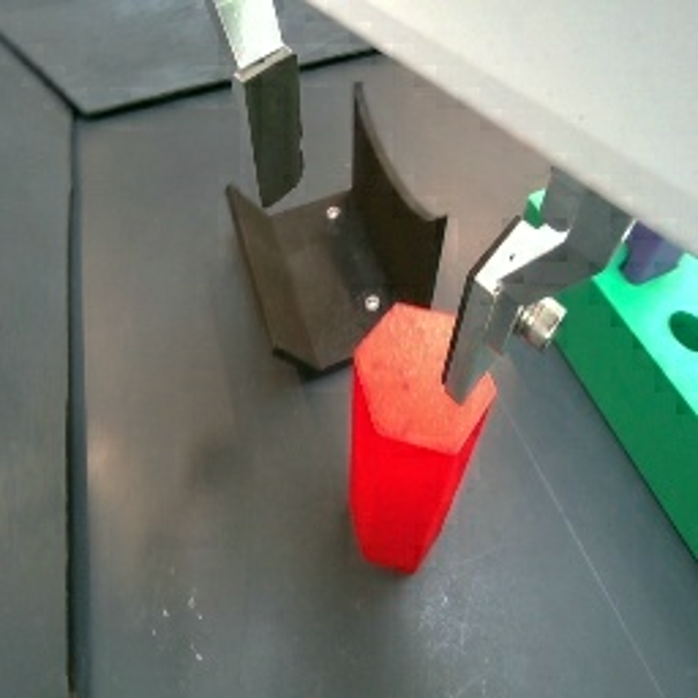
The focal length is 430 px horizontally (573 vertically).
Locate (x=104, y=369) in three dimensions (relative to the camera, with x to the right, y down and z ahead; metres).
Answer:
(-0.154, 0.010, 0.276)

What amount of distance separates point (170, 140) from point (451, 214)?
262 mm

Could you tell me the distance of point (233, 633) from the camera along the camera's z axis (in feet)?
0.670

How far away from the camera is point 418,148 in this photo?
1.277 feet

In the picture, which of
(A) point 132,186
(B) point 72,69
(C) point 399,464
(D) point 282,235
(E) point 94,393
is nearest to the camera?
(C) point 399,464

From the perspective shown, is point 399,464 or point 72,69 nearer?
point 399,464

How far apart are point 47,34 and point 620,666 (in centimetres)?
56.2

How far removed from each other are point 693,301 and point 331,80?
35.2cm

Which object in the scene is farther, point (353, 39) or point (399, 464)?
point (353, 39)

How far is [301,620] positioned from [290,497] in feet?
0.158

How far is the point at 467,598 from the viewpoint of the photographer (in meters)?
0.211

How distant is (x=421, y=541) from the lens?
0.614 feet

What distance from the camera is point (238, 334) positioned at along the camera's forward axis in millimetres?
289

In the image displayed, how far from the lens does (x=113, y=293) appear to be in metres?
0.307

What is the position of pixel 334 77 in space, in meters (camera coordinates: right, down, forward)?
(-0.008, -0.215, 0.448)

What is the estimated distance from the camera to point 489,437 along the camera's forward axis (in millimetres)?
253

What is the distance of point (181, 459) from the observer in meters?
0.246

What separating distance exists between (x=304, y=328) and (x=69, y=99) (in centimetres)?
31.8

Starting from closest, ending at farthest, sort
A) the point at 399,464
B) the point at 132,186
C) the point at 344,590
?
the point at 399,464 → the point at 344,590 → the point at 132,186

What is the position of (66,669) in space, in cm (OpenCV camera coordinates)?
(-12.3, 10.8, 18.8)

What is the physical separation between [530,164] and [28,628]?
421 mm

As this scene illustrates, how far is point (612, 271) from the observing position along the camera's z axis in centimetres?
24.6

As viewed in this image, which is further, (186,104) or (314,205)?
(186,104)
